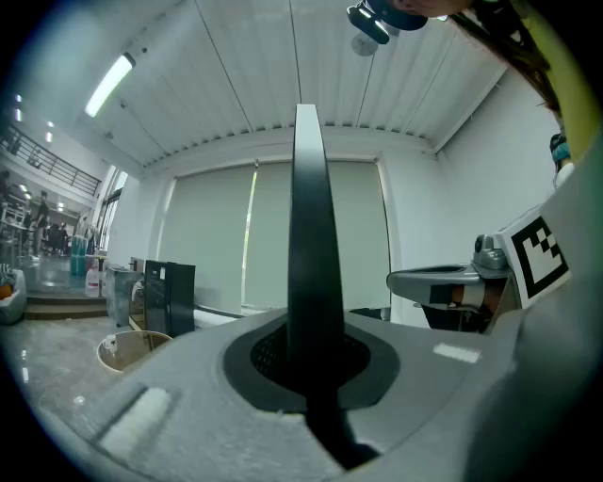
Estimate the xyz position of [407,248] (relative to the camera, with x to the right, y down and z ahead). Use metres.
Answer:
(1.140, 0.111, 1.366)

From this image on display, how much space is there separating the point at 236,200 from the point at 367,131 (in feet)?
6.792

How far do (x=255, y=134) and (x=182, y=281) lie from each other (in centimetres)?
207.8

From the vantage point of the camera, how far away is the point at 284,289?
61.03 inches

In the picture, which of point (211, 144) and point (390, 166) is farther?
point (211, 144)

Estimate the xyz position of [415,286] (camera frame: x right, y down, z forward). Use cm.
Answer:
(11.6, 5.1, 12.1)

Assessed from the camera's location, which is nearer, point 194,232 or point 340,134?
point 340,134

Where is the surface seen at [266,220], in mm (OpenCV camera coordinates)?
(-473, -217, 1735)

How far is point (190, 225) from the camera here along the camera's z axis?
181.6 cm

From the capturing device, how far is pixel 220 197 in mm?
1867

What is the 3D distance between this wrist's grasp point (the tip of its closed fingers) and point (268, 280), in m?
1.593

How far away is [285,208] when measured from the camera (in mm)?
1750

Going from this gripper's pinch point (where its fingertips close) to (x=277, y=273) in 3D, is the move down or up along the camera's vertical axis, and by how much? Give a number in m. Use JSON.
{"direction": "down", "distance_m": 0.356}

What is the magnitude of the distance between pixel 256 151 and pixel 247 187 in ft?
1.823

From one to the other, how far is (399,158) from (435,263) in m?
1.438

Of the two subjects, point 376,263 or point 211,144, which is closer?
point 376,263

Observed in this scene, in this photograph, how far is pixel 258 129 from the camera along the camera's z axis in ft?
5.494

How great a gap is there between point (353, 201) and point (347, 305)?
1247 mm

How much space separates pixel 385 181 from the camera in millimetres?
1634

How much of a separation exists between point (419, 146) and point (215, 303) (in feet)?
11.662

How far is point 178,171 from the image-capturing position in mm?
1959

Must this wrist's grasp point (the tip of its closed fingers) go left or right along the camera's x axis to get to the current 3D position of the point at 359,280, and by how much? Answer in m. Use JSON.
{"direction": "right", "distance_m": 0.620}

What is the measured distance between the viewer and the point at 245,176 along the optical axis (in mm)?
1905

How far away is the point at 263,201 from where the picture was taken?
1.793m

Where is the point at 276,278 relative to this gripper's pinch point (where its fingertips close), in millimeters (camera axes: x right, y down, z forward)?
(-324, 410, 1472)
